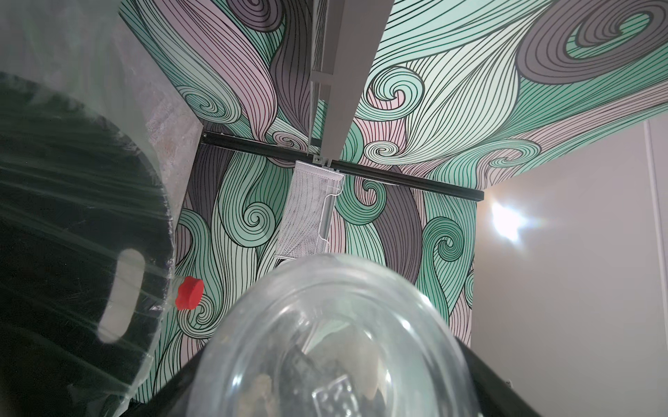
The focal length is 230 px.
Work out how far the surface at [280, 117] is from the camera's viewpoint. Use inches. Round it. Its depth is about 24 in.
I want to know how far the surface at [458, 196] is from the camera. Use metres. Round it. It's 0.81 m away.
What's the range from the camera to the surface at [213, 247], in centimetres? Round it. Maybe 71 cm.
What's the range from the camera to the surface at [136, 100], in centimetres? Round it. The surface at [136, 100] sits about 44 cm away.
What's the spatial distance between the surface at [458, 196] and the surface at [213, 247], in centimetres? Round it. My estimate is 82 cm.
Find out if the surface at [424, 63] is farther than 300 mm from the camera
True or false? true
